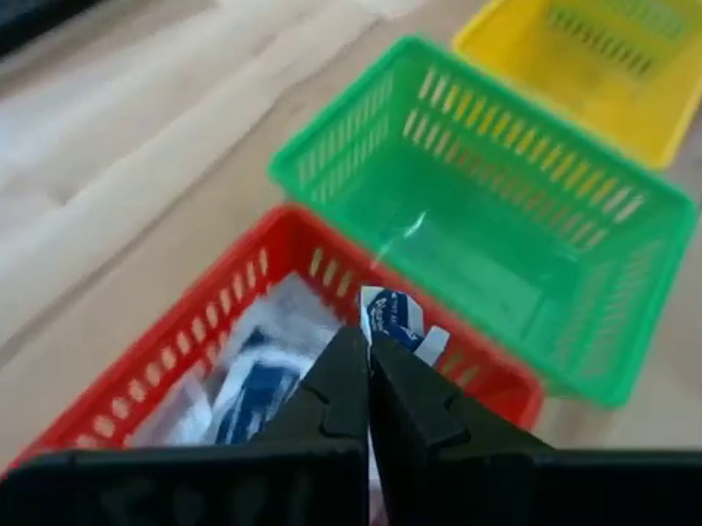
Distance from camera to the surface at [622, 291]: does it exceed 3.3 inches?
yes

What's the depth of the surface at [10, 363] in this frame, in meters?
0.186 meters

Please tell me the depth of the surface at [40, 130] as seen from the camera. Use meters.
0.237 meters

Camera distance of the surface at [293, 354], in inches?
6.4 inches

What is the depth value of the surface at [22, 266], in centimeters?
20.4 centimeters

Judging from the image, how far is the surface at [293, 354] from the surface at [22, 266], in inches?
5.4 inches

